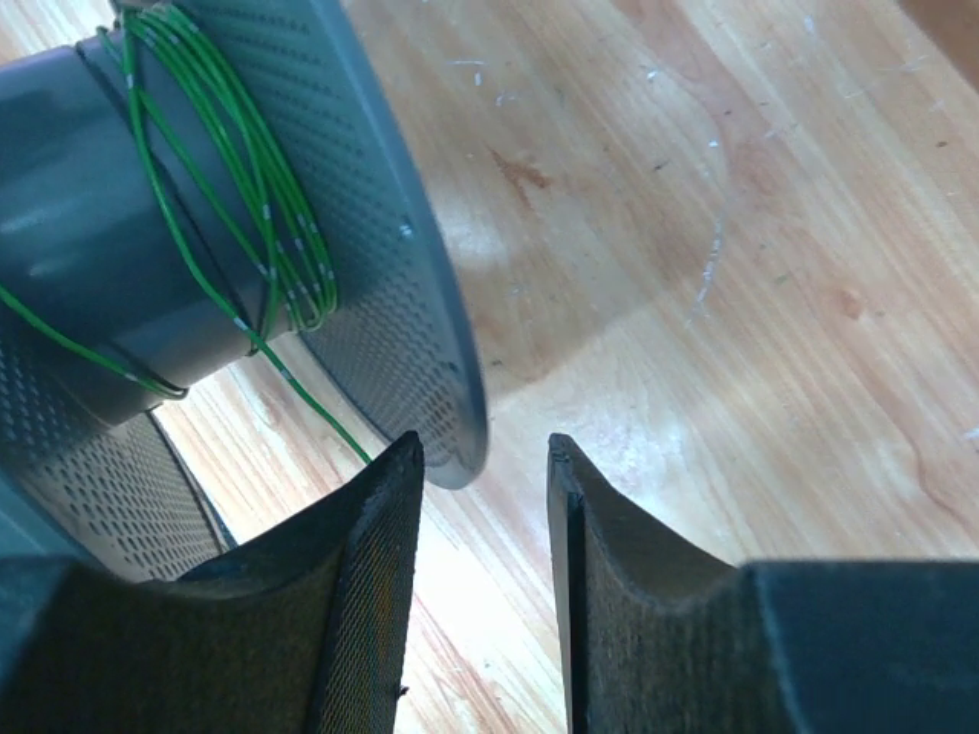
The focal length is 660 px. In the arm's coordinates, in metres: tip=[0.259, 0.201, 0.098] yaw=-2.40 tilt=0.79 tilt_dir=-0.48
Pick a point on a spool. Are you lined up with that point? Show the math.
Spool: at (8, 141)
Where the gripper would land if lowered straight down: (487, 449)
Gap right in the image ≈ -0.084 m
Gap up in the image ≈ 0.066 m
Image right, in the arm's axes = (cos(yaw), sin(yaw)) = (cos(-2.40), sin(-2.40)) = (-0.737, -0.675)
Image up, in the arm's axes = (-sin(yaw), cos(yaw)) = (0.675, -0.737)
Move = gap right × image right + gap up × image up = -0.084 × (-0.737, -0.675) + 0.066 × (0.675, -0.737) = (0.106, 0.008) m
Target = tip + move = (0.259, 0.201) + (0.106, 0.008) = (0.365, 0.209) m
Distance to move = √(0.106² + 0.008²) = 0.106 m
Lined up (within 0.02 m)? 0.106 ≥ 0.02, so no
